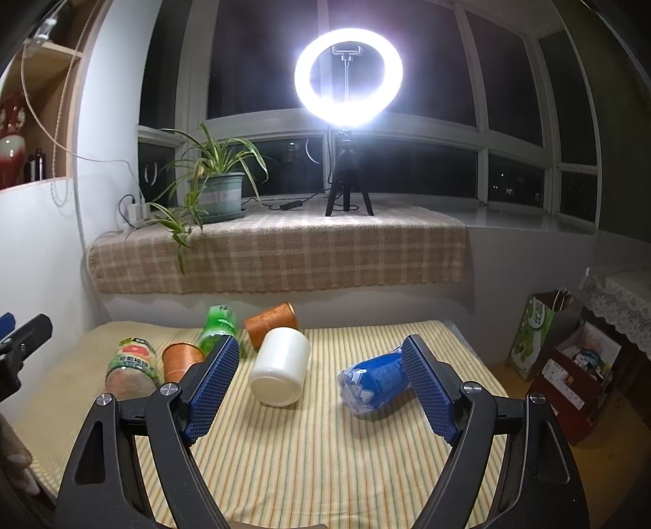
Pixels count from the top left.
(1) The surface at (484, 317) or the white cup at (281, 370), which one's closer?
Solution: white cup at (281, 370)
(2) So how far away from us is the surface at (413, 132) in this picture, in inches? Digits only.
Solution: 42.6
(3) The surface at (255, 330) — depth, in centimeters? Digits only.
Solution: 39.3
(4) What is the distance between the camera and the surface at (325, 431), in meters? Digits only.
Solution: 0.257
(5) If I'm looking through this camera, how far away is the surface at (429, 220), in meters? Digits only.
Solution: 0.484
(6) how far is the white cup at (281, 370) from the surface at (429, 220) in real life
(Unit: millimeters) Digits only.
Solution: 409
